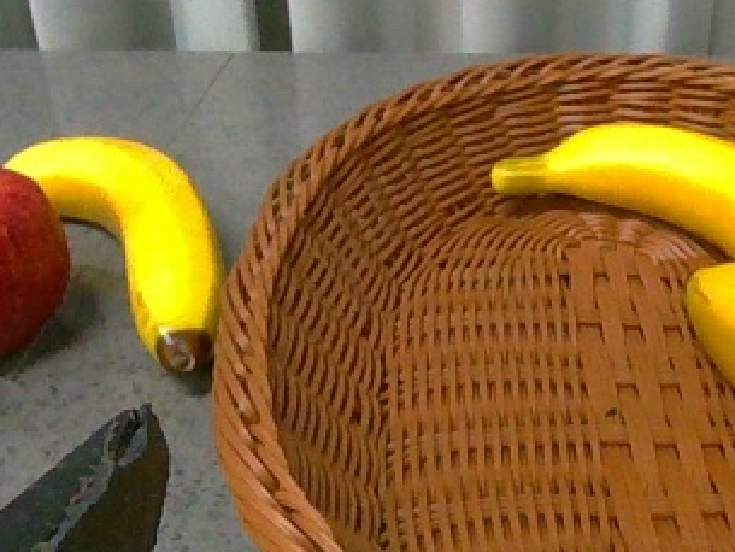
Between the spot at pixel <697, 297> and the spot at pixel <92, 206>, the one lying at greater depth is the spot at pixel <92, 206>.
Looking through the camera, the spot at pixel <119, 391> is about 0.353 metres away.
When the spot at pixel <75, 316> and the spot at pixel <639, 432> are compared by camera distance, the farther is the spot at pixel <75, 316>.
The spot at pixel <439, 314> has a depth from the camera of 0.363 metres.
distance from the spot at pixel <697, 297> to the spot at pixel <92, 206> is roughly 0.257 metres
The segment joining the spot at pixel <639, 432> and the spot at pixel <15, 232> has a length of 0.228 metres.
The scene depth at the spot at pixel <15, 232> is 0.354 metres.
